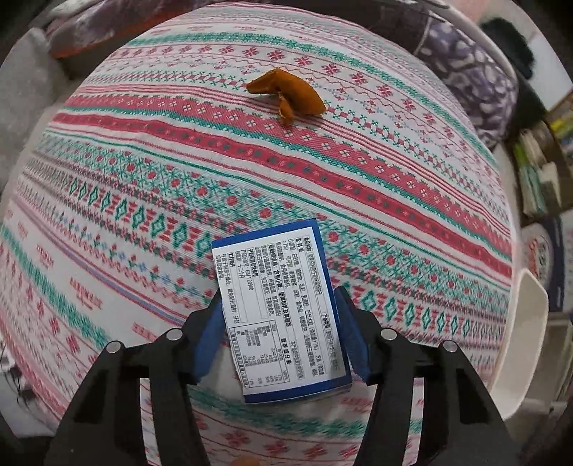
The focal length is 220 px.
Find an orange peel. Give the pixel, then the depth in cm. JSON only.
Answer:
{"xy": [287, 95], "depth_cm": 14.2}

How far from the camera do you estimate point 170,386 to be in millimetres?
49

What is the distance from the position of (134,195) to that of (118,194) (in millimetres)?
16

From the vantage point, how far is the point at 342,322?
97 mm

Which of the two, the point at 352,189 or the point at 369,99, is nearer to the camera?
the point at 352,189

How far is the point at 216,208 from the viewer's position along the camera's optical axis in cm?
13.4

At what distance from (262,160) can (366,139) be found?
0.284 ft

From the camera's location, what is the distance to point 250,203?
0.137 m

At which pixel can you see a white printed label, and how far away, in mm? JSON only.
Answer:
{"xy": [275, 305], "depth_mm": 104}

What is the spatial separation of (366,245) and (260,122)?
0.387 feet

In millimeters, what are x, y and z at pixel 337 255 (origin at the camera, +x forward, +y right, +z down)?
(134, 34, 11)

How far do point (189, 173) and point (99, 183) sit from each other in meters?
0.085

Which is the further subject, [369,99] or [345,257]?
[369,99]

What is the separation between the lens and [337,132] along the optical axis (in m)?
0.155

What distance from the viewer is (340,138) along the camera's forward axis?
15.4cm

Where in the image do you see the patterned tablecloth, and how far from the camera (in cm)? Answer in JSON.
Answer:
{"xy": [179, 171], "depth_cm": 13.8}

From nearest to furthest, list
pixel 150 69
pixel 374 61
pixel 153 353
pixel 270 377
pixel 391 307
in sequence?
pixel 153 353
pixel 270 377
pixel 391 307
pixel 150 69
pixel 374 61

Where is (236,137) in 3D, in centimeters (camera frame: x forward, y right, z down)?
(14.7, -3.3, -7.2)

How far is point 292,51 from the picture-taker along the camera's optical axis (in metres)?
0.170

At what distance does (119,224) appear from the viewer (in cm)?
12.6
